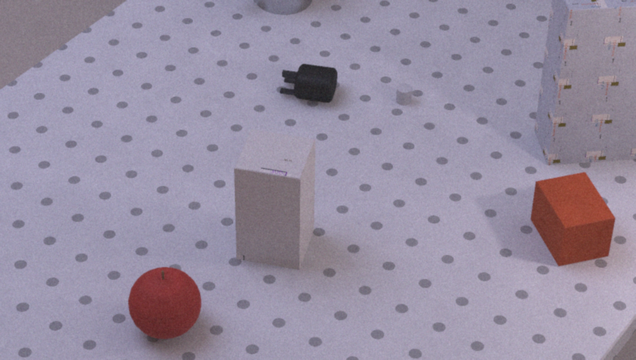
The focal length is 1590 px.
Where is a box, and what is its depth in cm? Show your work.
Pixel: (274, 199)
Edge pixels: (272, 265), (275, 133)
Apparent size = sqrt((275 - 272)^2 + (265 - 133)^2) = 132 px
Actual size ≈ 14.1 cm
Distance from the camera = focal length * actual size / apparent size = 1590 * 14.1 / 132 = 169.8 cm
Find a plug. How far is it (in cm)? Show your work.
Pixel: (311, 82)
Edge pixels: (306, 99), (311, 64)
Apparent size = sqrt((311 - 306)^2 + (99 - 64)^2) = 35 px
Actual size ≈ 4.2 cm
Distance from the camera = focal length * actual size / apparent size = 1590 * 4.2 / 35 = 190.8 cm
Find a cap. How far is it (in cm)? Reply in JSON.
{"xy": [403, 94], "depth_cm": 185.7}
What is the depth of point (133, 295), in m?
1.550
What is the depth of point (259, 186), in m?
1.592
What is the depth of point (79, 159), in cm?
178.5
